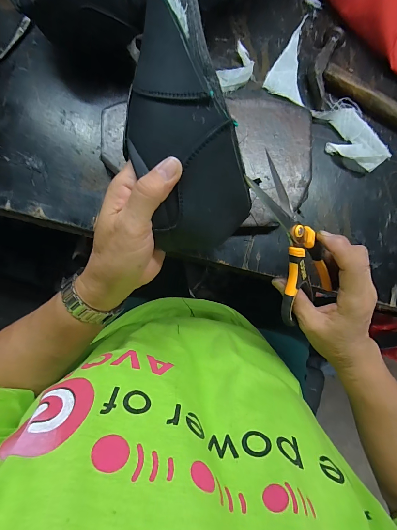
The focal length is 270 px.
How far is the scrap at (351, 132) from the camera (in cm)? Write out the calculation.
Endpoints: (317, 111), (369, 172)
Real size ~ 11.2 cm
Size in the image = sqrt((369 - 317)**2 + (172 - 111)**2) = 80 px
Depth = focal length * real size / size in the image = 270 * 11.2 / 80 = 37.8 cm
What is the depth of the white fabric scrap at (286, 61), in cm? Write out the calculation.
Endpoints: (305, 15), (301, 106)
Real size ~ 12.9 cm
Size in the image = sqrt((305 - 301)**2 + (106 - 15)**2) = 91 px
Depth = focal length * real size / size in the image = 270 * 12.9 / 91 = 38.3 cm
